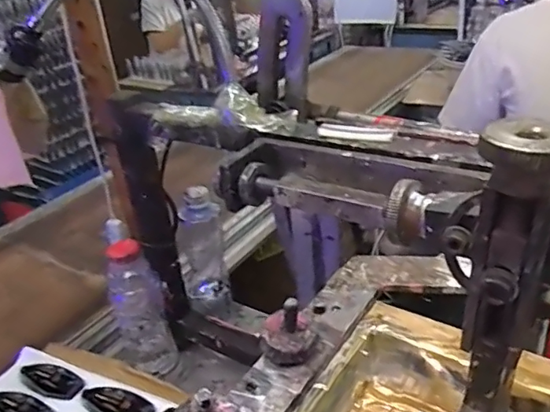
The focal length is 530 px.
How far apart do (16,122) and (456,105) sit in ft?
2.853

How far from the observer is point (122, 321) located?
2.307ft

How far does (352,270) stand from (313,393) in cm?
10.1

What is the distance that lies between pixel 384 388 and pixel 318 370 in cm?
4.2

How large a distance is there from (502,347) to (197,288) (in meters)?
0.603

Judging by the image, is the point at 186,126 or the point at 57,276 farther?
the point at 57,276

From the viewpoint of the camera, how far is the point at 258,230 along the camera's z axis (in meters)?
1.159

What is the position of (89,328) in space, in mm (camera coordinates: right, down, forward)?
(-315, 207, 896)

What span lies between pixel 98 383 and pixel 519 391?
22.72 inches

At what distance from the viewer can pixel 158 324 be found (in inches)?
29.01

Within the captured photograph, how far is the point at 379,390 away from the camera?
295 millimetres

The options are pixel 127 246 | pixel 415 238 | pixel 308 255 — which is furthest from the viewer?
pixel 127 246

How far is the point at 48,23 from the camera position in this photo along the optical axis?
1.805ft

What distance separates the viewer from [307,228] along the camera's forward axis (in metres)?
0.494

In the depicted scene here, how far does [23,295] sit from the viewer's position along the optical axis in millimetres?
995

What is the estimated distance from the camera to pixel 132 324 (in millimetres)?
703

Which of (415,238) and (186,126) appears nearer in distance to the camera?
(415,238)

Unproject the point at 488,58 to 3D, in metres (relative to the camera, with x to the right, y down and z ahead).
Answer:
(0.428, -0.296, 1.061)

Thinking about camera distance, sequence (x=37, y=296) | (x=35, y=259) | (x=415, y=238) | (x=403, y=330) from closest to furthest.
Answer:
(x=415, y=238) → (x=403, y=330) → (x=37, y=296) → (x=35, y=259)

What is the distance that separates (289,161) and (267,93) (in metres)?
0.125

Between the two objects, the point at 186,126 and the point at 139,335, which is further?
the point at 139,335

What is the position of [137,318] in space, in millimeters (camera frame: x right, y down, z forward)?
(-186, 152, 712)

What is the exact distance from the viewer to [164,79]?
2.395m
